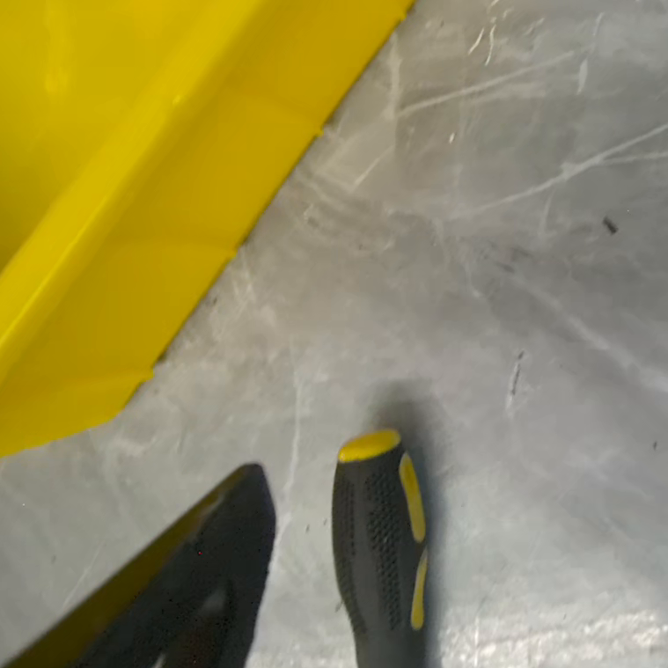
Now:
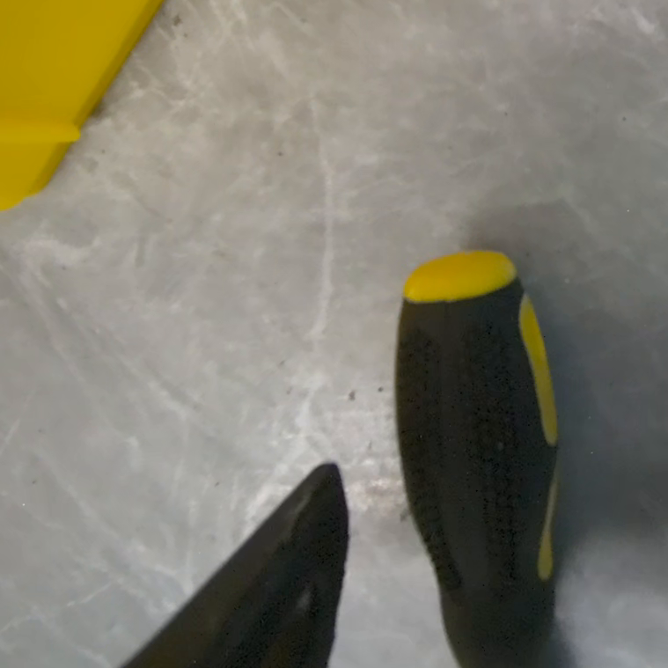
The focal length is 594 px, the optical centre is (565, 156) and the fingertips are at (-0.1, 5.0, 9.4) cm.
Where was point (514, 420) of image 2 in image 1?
[395, 525]
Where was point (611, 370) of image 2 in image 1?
[461, 497]
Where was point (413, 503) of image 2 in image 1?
[340, 592]
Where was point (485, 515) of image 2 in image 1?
[379, 582]
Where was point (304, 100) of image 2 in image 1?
[286, 345]
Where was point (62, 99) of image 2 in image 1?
[147, 356]
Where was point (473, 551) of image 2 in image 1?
[372, 607]
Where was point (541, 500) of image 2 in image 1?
[413, 575]
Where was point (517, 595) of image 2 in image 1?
[398, 634]
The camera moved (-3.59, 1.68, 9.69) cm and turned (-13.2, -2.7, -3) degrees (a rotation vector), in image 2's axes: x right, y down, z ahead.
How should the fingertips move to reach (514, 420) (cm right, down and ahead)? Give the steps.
In image 1: (395, 525)
Lens distortion: small
Corrected for the turn = (395, 525) rotated by (13.2, 2.7, 3) degrees = (427, 346)
Disparity in x = 427 - 514 = -87 px
Pixels from centre = 427 - 565 = -138 px
Depth = (focal length · move right - pixels from centre · move ahead) / disparity = (594 · (-3.59) - (-138) · 9.69) / (-87) = (-2132.46 - (-1337.22)) / (-87) = -795.24 / (-87) = 9.1 cm
Right of the camera ≈ -0.8 cm
Down from the camera ≈ 3.8 cm
Offset = (right, down, depth) - fingertips = (-0.8, 3.8, 9.1) - (-0.1, 5.0, 9.4) = (-0.7, -1.2, -0.3) cm
Would closing now pinch that exact spot? maybe
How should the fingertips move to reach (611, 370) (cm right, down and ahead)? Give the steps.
In image 1: (461, 497)
Lens distortion: small
Corrected for the turn = (461, 497) rotated by (13.2, 2.7, 3) degrees = (486, 328)
Disparity in x = 486 - 611 = -125 px
Pixels from centre = 486 - 565 = -79 px
Depth = (focal length · move right - pixels from centre · move ahead) / disparity = (594 · (-3.59) - (-79) · 9.69) / (-125) = (-2132.46 - (-765.51)) / (-125) = -1366.95 / (-125) = 10.9 cm
Right of the camera ≈ 0.8 cm
Down from the camera ≈ 3.7 cm
Offset = (right, down, depth) - fingertips = (0.8, 3.7, 10.9) - (-0.1, 5.0, 9.4) = (0.9, -1.3, 1.5) cm
Would closing now pinch that exact spot? no
